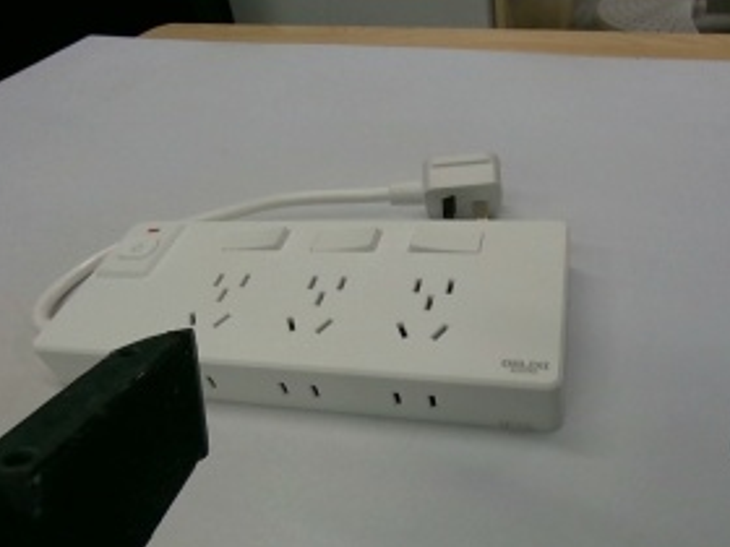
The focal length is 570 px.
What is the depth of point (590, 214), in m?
0.271
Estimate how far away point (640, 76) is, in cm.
35.9
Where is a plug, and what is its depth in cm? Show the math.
Location: (460, 175)
Endpoints: (423, 186), (499, 186)
Apparent size = 499 - 423 = 76 px
Real size ~ 3.4 cm
Distance = focal length * real size / apparent size = 570 * 3.4 / 76 = 25.5 cm
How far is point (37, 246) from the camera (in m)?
0.336
